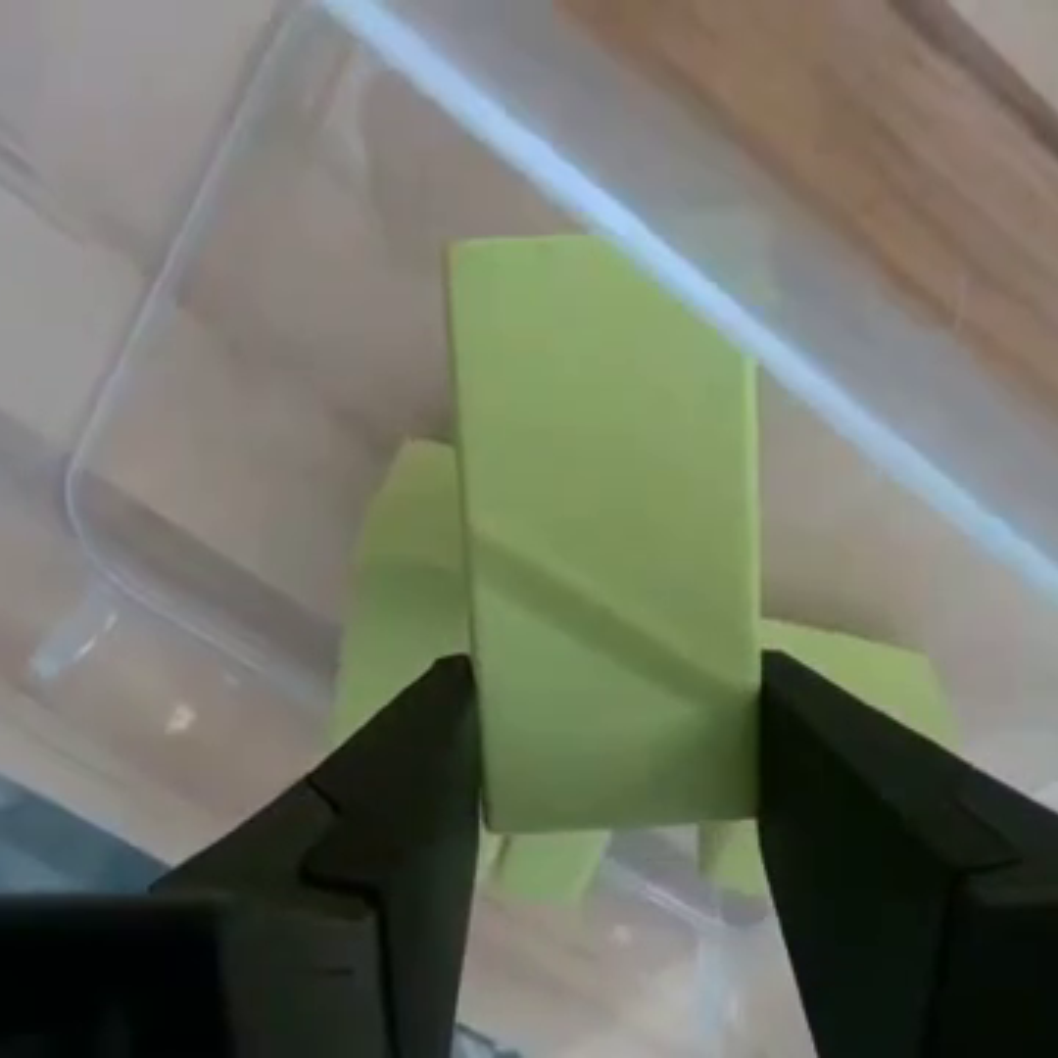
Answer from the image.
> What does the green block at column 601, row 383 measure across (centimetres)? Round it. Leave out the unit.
3
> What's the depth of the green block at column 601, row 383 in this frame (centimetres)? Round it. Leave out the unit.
9
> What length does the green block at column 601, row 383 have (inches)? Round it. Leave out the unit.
2
